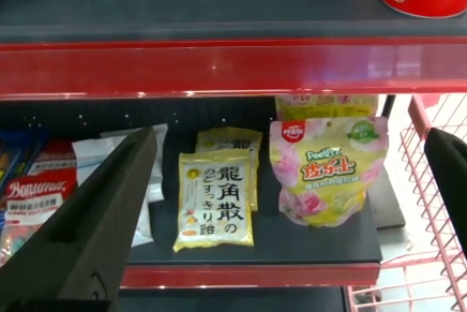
Hey, how wide's the yellow bag at x=214, y=211? Reply in plain English.
The yellow bag at x=214, y=211: about 0.122 m.
Please tell me the depth of the yellow bag at x=214, y=211 as seen from the camera. Reply in plain English.
It's roughly 0.624 m from the lens.
